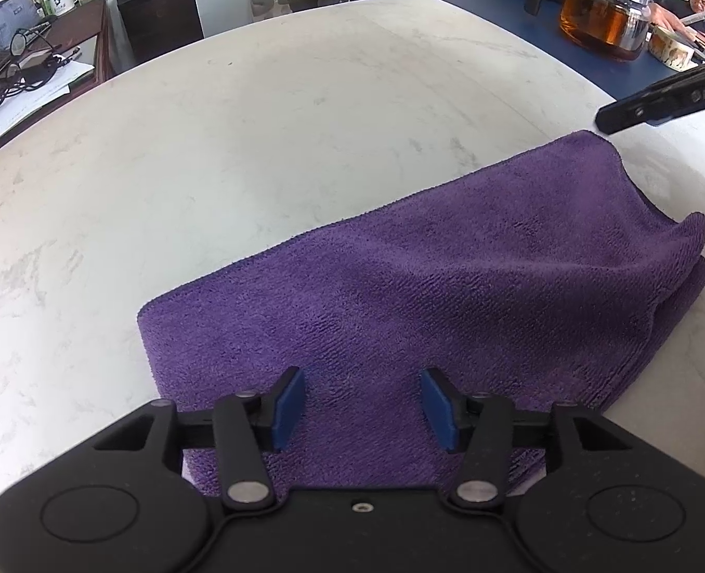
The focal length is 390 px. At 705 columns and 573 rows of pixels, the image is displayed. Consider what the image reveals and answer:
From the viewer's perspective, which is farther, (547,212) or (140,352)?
(547,212)

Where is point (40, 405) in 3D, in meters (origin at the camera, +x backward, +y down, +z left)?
(-0.150, 0.063, 0.167)

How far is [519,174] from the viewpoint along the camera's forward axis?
21.6 centimetres

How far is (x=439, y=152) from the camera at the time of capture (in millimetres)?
234

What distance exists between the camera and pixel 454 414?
0.10 metres

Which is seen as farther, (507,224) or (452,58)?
(452,58)

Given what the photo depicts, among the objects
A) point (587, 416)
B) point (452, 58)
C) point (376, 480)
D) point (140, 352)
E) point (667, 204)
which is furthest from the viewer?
point (452, 58)

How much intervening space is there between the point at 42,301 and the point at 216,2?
5.803 feet

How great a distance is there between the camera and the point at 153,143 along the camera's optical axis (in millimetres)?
255

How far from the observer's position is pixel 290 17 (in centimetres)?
38.3

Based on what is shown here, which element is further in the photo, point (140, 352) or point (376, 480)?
point (140, 352)

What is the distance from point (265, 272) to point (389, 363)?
0.07m

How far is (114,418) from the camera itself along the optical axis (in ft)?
0.49

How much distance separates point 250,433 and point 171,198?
7.42 inches

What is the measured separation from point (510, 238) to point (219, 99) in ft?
0.82

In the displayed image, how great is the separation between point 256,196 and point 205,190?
3.5cm

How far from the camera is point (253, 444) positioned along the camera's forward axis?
7.5 cm

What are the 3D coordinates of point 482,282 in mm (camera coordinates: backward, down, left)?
(-170, -2, -59)

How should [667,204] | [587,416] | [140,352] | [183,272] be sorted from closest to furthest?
1. [587,416]
2. [140,352]
3. [183,272]
4. [667,204]

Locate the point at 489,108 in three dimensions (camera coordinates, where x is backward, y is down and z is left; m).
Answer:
(-0.264, -0.137, -0.105)

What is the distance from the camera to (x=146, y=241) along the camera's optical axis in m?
0.20

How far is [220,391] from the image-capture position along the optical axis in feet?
0.50

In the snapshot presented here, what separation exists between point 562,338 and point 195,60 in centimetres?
40.6
